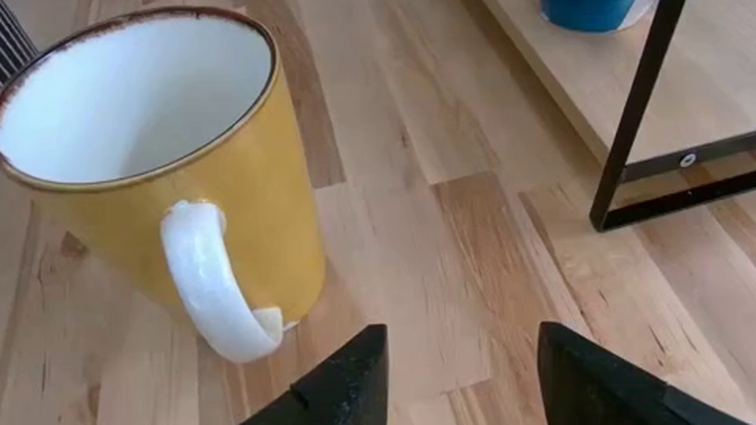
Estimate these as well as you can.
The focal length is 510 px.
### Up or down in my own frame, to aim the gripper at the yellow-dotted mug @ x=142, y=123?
up

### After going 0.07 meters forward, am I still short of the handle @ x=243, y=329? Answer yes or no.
no

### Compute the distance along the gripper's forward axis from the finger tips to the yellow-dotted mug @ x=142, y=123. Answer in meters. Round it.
0.12 meters

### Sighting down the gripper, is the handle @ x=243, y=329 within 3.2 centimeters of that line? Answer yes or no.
no

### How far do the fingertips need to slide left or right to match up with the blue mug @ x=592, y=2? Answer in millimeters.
right: 81 millimeters

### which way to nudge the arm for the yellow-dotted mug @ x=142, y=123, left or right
left

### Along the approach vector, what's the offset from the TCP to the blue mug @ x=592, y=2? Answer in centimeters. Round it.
21 centimeters

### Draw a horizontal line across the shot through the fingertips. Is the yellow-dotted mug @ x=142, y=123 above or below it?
above

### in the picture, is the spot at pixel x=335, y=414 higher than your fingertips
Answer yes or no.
no

